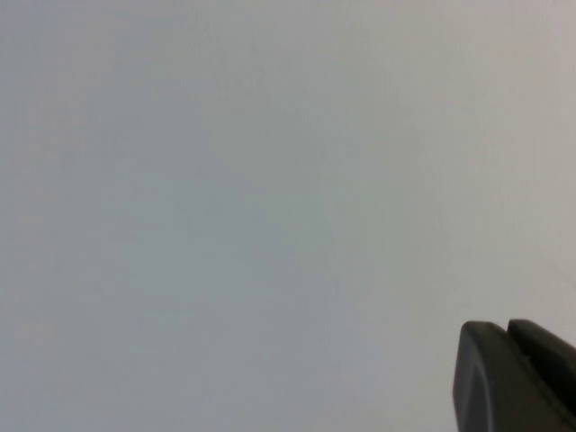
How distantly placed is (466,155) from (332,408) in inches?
12.13

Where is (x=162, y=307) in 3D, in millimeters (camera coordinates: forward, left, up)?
(565, 127, -87)

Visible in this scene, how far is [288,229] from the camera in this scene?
1.874 ft

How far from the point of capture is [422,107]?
571mm

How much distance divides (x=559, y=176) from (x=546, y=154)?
1.13 inches

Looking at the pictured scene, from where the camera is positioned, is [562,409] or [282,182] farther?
[282,182]

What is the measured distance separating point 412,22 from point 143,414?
49.3 cm

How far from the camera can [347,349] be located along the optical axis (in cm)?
58.9

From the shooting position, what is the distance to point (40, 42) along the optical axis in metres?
0.52

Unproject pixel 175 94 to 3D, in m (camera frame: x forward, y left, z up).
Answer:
(0.543, 0.108, 0.128)

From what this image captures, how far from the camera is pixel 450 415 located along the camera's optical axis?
0.60m

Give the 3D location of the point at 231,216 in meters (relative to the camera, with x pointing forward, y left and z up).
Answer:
(0.563, 0.055, 0.007)

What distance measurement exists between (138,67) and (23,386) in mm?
343

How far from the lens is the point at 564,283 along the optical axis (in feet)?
1.99

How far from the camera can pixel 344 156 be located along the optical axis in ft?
1.86

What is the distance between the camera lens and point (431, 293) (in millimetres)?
594

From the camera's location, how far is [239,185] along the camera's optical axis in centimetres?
56.0

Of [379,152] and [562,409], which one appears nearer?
[562,409]

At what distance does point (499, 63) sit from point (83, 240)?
0.47m

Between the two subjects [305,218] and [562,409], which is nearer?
[562,409]

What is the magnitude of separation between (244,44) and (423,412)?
1.431 feet
